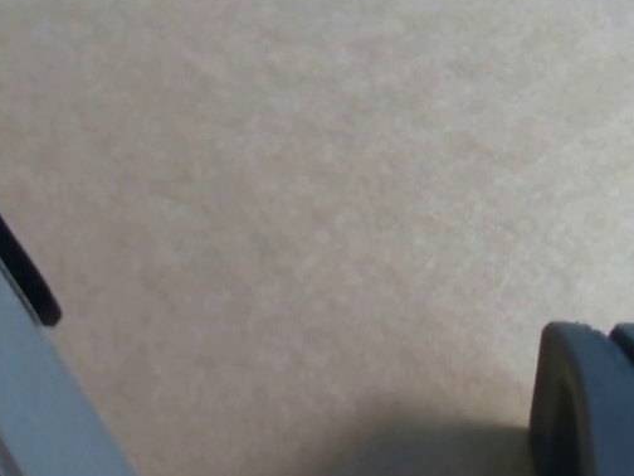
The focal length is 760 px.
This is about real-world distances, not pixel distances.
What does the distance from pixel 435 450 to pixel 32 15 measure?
0.11 meters

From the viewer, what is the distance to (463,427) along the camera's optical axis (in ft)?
0.41

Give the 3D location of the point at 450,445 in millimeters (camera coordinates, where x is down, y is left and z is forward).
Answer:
(33, -21, 122)

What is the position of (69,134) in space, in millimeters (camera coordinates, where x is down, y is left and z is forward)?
(-19, 44, 135)

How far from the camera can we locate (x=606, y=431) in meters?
0.09

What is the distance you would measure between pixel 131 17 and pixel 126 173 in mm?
37

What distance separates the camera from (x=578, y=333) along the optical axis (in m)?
0.12

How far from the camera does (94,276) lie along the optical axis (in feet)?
0.41

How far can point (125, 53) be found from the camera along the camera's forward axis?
0.15m

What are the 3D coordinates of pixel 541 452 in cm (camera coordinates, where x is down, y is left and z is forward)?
(3.2, -3.3, 11.5)

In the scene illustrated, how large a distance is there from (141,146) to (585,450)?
0.09 meters

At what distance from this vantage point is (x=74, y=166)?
132 millimetres

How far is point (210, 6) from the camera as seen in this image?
0.16m

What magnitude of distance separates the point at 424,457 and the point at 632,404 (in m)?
0.04

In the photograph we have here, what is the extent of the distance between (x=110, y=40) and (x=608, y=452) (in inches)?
4.48

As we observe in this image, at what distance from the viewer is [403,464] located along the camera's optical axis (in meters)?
0.12

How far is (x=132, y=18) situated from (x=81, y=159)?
3.5 cm

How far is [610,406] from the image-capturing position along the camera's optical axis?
9.2 centimetres
